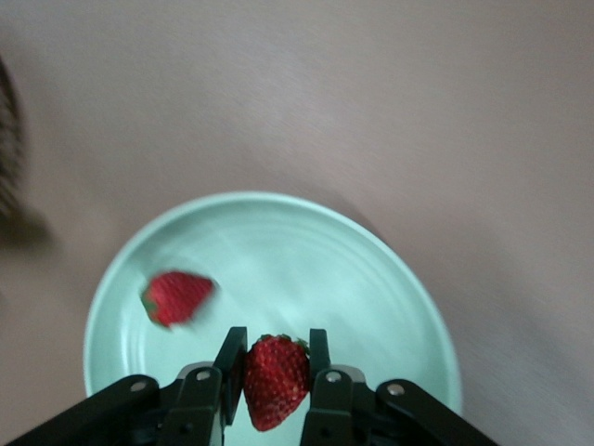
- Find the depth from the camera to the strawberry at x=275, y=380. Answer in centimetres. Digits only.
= 14.0
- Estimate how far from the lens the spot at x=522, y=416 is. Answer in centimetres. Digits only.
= 19.1
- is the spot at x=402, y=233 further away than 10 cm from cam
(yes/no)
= Yes.
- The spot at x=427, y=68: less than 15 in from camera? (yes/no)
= Yes.
